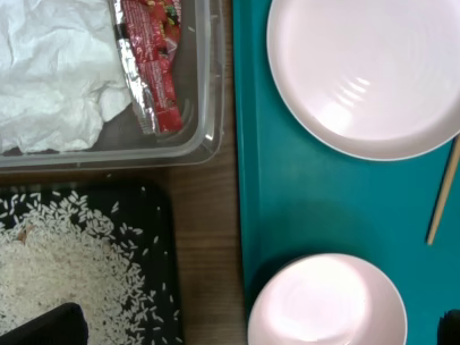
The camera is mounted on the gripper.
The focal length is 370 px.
To point right at the small white bowl at pixel [326, 325], I need to shift 5.4 cm right and 16.8 cm down.
The approach depth from the fingertips to the small white bowl at pixel [326, 325] is about 16.4 cm.
